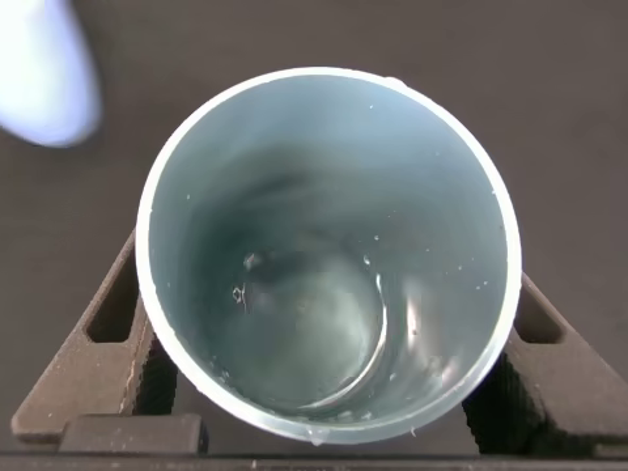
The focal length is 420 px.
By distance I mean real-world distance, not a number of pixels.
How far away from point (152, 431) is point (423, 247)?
0.251ft

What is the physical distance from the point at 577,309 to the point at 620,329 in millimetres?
23

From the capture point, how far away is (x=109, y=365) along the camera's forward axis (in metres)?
0.073

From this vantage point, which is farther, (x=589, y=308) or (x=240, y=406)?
(x=589, y=308)

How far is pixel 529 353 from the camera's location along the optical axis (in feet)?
0.273

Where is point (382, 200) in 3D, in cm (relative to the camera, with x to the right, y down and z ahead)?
(1.8, -0.9, 11.6)

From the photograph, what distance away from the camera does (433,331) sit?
0.104 meters

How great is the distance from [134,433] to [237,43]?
285 mm

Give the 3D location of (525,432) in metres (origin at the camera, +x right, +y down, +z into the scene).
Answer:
(0.036, 0.034, 0.078)

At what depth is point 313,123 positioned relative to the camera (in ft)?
0.326

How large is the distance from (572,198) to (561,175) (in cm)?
1.5

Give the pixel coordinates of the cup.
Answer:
(327, 247)

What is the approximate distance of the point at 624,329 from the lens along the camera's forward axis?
24.8cm

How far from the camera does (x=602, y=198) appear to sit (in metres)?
0.274

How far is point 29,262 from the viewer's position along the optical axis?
23.1cm

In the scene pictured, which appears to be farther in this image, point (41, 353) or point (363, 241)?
point (41, 353)

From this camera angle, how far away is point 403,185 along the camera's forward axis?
0.107m
